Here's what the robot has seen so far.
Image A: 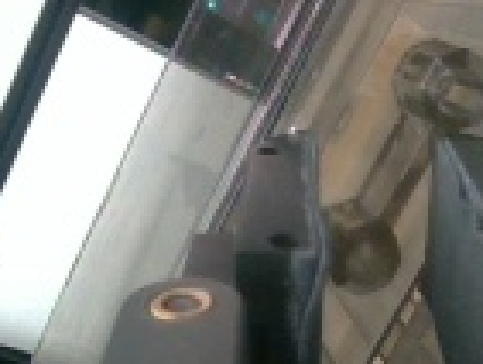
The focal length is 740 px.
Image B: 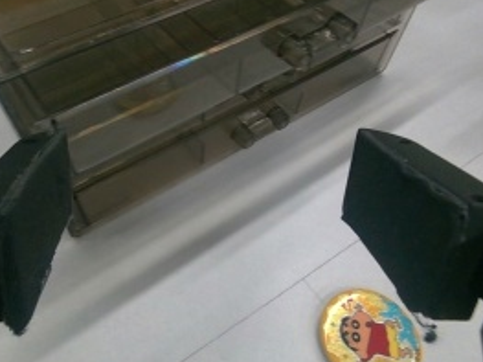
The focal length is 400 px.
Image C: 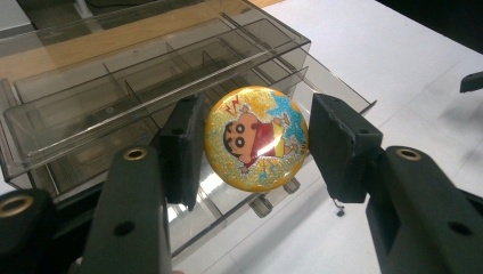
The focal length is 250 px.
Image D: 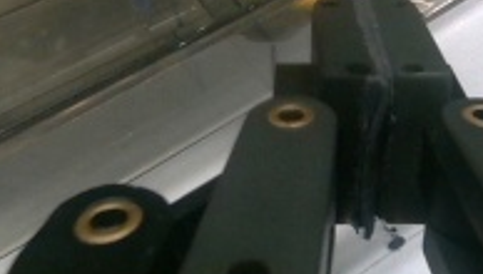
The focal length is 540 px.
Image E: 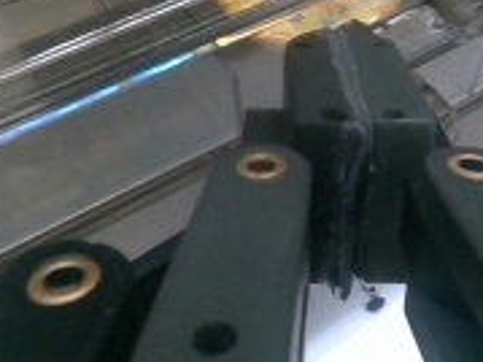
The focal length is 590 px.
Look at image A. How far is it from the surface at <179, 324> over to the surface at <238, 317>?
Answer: approx. 6mm
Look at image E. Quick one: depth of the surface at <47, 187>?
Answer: approx. 105mm
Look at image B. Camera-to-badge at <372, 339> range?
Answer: approx. 178mm
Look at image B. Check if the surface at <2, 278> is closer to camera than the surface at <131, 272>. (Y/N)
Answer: Y
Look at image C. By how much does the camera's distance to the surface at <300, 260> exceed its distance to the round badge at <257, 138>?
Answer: approx. 105mm
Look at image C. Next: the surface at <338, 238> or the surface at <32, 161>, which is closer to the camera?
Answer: the surface at <32, 161>
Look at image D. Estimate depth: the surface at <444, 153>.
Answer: approx. 76mm
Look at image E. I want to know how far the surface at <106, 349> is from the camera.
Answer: approx. 60mm
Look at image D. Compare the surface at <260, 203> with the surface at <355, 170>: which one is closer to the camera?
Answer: the surface at <260, 203>
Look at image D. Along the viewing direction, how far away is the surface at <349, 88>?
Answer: approx. 85mm
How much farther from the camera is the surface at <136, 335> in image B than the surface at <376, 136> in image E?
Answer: 85mm
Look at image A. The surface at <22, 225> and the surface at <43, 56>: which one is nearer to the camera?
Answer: the surface at <43, 56>
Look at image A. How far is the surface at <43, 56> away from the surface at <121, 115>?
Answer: approx. 360mm
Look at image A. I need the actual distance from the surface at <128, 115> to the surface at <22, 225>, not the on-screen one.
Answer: approx. 247mm
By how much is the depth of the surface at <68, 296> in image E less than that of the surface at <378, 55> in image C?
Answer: 343mm
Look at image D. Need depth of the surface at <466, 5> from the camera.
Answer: approx. 203mm
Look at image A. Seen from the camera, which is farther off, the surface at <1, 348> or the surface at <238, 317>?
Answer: the surface at <1, 348>
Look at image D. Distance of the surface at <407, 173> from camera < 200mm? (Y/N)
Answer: Y
